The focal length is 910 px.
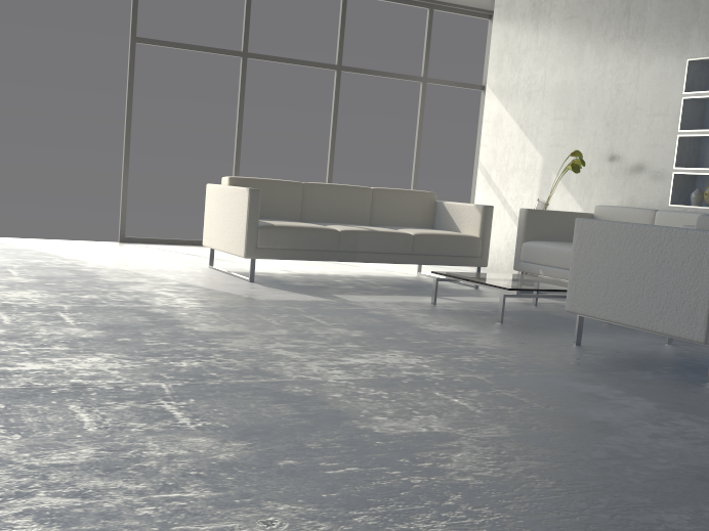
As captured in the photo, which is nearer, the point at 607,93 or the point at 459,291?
the point at 459,291

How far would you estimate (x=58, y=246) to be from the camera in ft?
23.1

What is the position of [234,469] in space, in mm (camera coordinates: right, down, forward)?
(-275, 466, 2053)

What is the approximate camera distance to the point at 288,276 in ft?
20.5

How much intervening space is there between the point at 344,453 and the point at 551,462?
1.76ft

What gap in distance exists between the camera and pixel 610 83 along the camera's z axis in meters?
6.92

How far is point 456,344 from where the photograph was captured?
405 centimetres

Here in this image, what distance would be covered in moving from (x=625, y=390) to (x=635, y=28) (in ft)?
13.5

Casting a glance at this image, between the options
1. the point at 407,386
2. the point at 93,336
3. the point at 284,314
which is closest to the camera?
the point at 407,386

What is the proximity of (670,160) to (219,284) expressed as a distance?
127 inches

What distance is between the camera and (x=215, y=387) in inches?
111

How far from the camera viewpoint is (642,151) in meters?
6.62

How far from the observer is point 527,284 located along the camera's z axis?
5.09 metres

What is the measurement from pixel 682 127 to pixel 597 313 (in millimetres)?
2756

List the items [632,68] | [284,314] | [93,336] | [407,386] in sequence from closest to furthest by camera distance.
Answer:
[407,386] → [93,336] → [284,314] → [632,68]

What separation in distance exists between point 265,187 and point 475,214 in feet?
4.97

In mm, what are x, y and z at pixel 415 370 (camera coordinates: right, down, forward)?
(224, 391, 3374)

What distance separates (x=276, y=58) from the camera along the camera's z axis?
8320 millimetres

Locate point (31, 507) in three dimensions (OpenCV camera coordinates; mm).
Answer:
(-622, 468, 1701)

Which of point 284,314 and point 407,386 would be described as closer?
point 407,386

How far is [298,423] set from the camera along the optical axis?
250 cm

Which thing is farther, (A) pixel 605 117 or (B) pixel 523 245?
(A) pixel 605 117

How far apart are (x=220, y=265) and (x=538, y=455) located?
176 inches
